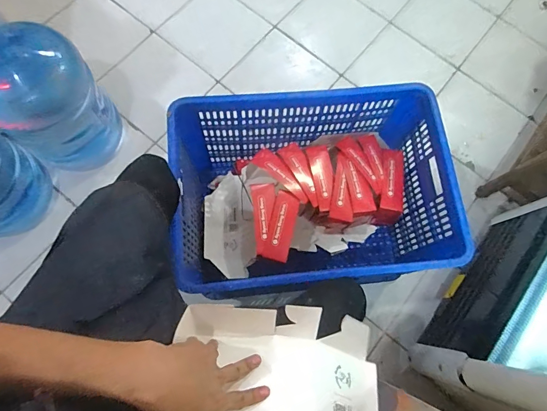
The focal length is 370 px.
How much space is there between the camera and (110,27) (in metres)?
1.26

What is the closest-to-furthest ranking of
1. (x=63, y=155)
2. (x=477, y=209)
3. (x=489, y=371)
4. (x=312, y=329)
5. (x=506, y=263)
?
(x=312, y=329) < (x=489, y=371) < (x=506, y=263) < (x=63, y=155) < (x=477, y=209)

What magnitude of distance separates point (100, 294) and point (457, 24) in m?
1.52

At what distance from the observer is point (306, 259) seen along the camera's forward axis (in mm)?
980

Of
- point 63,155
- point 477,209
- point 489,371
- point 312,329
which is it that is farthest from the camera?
point 477,209

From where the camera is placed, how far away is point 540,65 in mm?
1348

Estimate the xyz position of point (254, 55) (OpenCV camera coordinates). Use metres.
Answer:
(-0.065, -0.522, 1.294)

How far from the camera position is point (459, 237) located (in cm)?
79.8

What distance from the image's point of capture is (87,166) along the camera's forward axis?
1128mm

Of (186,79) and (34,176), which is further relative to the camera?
(186,79)

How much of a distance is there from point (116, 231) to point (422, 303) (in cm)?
88.4

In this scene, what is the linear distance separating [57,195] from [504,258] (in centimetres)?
125.3

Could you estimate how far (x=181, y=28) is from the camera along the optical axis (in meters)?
1.33

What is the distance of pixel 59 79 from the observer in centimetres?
88.1

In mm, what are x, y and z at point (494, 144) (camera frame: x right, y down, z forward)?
(765, -212, 1290)

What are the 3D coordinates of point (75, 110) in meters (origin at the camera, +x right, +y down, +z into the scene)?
(-0.485, -0.231, 0.911)

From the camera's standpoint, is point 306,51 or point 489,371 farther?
point 306,51

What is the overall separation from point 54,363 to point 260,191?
670 mm

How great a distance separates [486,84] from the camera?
133.2 cm

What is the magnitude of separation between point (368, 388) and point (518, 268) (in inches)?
21.17

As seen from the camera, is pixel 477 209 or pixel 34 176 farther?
pixel 477 209

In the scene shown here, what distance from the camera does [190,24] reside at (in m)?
1.33

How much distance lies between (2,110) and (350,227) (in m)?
0.86
